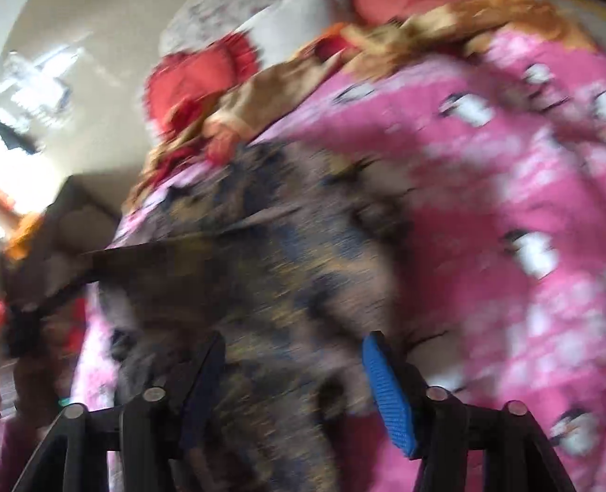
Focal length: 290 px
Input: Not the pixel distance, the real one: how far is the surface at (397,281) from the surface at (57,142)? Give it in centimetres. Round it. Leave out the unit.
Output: 189
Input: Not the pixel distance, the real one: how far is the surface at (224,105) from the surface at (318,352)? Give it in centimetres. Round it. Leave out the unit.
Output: 34
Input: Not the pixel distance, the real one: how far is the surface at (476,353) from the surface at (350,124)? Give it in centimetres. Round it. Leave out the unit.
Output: 23
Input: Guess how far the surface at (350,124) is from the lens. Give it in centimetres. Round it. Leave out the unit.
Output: 26
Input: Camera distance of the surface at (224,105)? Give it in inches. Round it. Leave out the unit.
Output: 14
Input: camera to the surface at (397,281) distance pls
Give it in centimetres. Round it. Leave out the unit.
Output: 18
